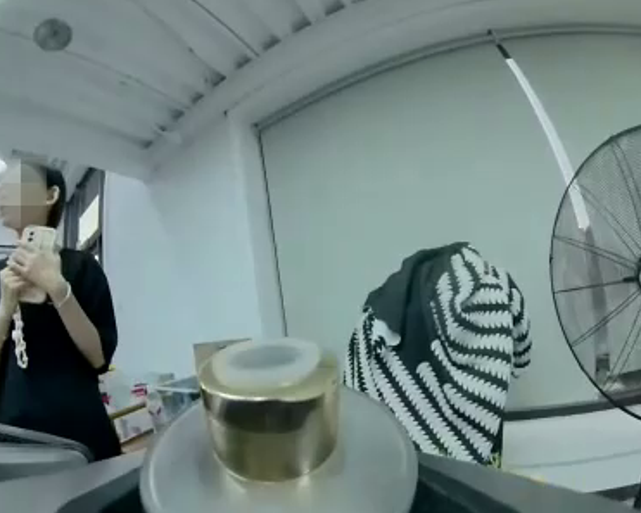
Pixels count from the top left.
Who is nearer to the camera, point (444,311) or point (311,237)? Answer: point (444,311)
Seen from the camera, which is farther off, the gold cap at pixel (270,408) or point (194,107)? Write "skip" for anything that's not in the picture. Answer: point (194,107)
